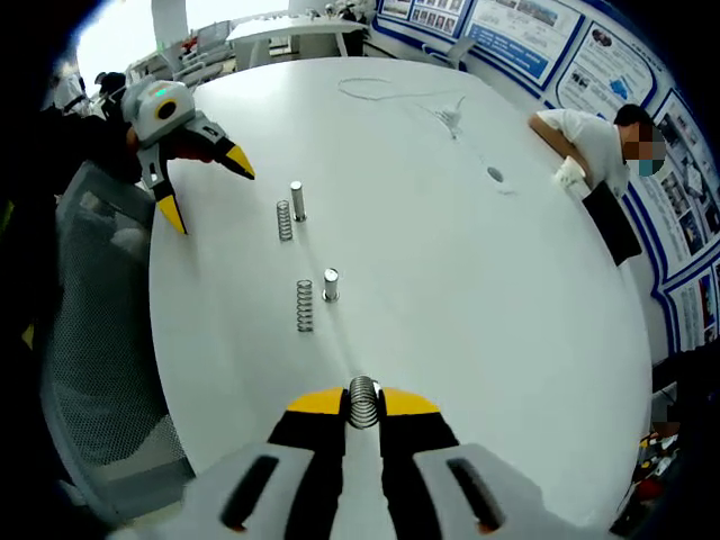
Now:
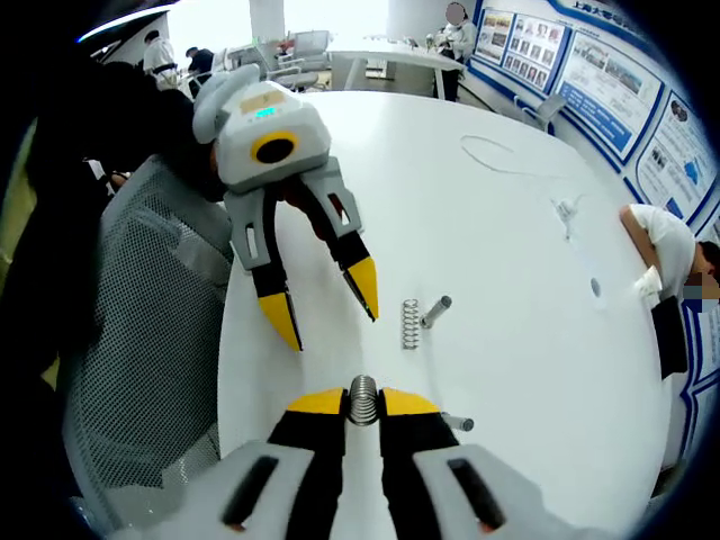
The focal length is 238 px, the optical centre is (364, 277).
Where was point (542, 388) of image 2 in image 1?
[441, 258]
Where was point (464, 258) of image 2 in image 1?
[332, 166]
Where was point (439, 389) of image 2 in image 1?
[321, 268]
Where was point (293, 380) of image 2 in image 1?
[201, 292]
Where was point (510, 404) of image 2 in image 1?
[403, 274]
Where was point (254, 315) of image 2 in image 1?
[171, 255]
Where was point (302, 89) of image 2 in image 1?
[207, 81]
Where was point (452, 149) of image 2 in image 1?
[329, 92]
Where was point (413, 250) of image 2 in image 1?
[286, 171]
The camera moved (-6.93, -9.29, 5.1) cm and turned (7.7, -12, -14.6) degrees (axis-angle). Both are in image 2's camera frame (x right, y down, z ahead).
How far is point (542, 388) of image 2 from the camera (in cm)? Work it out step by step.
In image 1: (441, 258)
Lens distortion: too large to triangulate
Depth ≈ 20.9 cm
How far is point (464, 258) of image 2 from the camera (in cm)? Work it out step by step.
In image 1: (332, 166)
Lens distortion: too large to triangulate
Depth ≈ 28.9 cm
